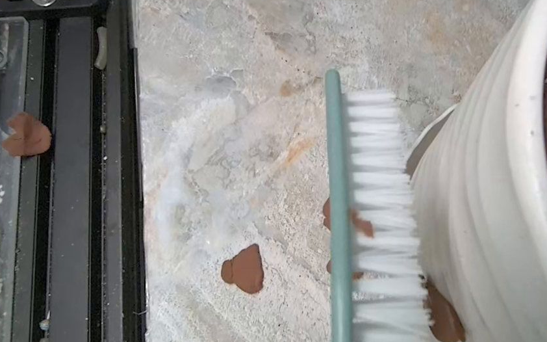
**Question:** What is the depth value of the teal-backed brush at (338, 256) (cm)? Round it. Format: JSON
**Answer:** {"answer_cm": 9}

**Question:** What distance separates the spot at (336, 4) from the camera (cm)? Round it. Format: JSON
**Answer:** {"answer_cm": 29}

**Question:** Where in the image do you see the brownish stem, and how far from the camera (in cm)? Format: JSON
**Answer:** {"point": null, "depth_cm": null}

